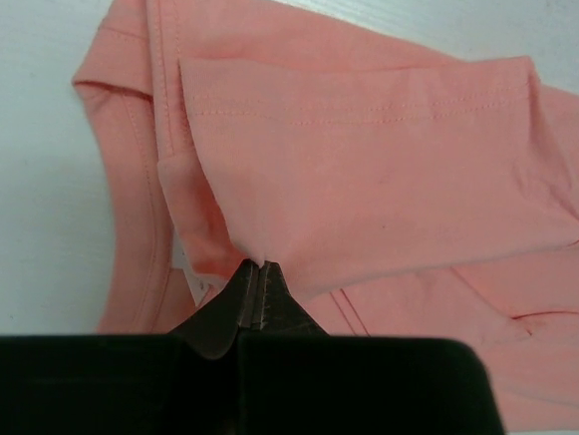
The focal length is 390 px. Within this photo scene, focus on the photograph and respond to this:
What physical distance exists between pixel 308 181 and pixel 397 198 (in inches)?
1.98

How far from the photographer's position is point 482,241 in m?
0.23

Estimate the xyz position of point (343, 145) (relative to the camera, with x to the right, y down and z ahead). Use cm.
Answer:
(2.7, -3.7, 20.1)

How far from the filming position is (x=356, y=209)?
208 mm

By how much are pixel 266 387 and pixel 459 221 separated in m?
0.21

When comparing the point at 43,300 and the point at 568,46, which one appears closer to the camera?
the point at 43,300

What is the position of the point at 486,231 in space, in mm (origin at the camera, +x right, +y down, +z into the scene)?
(112, 8, 225)

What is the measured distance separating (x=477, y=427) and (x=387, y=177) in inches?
7.41

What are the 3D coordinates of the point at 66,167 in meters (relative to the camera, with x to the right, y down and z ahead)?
(-0.104, -0.023, 0.178)

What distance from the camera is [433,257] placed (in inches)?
8.72

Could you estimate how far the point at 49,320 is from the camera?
0.639 feet

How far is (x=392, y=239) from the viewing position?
0.699ft

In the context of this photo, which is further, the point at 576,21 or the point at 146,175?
the point at 576,21

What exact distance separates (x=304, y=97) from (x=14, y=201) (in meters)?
0.15

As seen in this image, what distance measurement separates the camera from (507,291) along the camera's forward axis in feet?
0.84

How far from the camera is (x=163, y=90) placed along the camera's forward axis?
0.571 feet

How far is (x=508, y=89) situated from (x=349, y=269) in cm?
12.9

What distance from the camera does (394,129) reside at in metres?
0.20

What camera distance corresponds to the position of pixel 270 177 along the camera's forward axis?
0.19 m

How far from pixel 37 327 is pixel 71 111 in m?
0.11

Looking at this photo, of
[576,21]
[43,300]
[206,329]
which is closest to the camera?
[206,329]

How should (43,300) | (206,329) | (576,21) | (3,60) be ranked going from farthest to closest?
1. (576,21)
2. (43,300)
3. (3,60)
4. (206,329)

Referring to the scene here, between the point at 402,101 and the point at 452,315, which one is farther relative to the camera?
the point at 452,315
